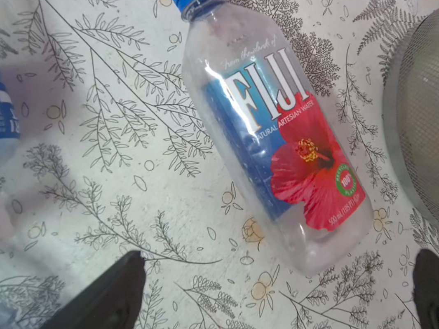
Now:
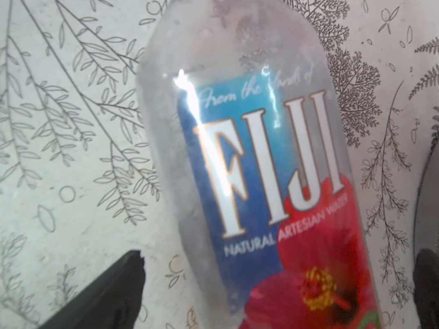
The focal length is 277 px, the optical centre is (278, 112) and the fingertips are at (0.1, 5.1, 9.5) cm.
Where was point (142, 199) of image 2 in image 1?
[195, 159]
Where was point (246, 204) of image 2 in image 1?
[257, 112]
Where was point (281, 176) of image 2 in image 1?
[271, 94]
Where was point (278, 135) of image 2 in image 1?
[265, 74]
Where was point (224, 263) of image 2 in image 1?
[253, 147]
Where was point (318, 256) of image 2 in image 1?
[303, 133]
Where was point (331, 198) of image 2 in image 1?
[302, 102]
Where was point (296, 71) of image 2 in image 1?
[266, 41]
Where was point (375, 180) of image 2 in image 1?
[348, 115]
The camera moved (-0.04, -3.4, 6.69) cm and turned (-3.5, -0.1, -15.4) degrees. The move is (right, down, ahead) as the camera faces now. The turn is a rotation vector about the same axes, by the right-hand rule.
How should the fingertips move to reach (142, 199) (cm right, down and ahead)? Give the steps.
Same point in image 1: (195, 159)
Lens distortion: small
Without the rotation = (195, 159) rotated by (3.5, 0.1, 15.4) degrees = (189, 119)
Parallax in y = 119 - 199 = -80 px
Pixels from centre = 119 - 112 = 7 px
Depth = (focal length · move down - pixels from centre · move ahead) / parallax = (277 · (-3.4) - 7 · 6.69) / (-80) = (-941.8 - 46.83) / (-80) = -988.63 / (-80) = 12.4 cm
Right of the camera ≈ -6.1 cm
Down from the camera ≈ 3.6 cm
Offset = (right, down, depth) - fingertips = (-6.1, 3.6, 12.4) - (0.1, 5.1, 9.5) = (-6.2, -1.5, 2.9) cm
Between the fingers? no
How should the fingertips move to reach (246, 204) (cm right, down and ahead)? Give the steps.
Same point in image 1: (257, 112)
Lens distortion: small
Without the rotation = (257, 112) rotated by (3.5, 0.1, 15.4) degrees = (260, 90)
Parallax in y = 90 - 204 = -114 px
Pixels from centre = 90 - 112 = -22 px
Depth = (focal length · move down - pixels from centre · move ahead) / parallax = (277 · (-3.4) - (-22) · 6.69) / (-114) = (-941.8 - (-147.18)) / (-114) = -794.62 / (-114) = 7.0 cm
Right of the camera = (x - centre x) · depth / focal length = (246 - 278) · 7.0 / 277 = -0.8 cm
Down from the camera = (y - centre y) · depth / focal length = (204 - 112) · 7.0 / 277 = 2.3 cm
Offset = (right, down, depth) - fingertips = (-0.8, 2.3, 7.0) - (0.1, 5.1, 9.5) = (-0.9, -2.8, -2.5) cm
Between the fingers? no
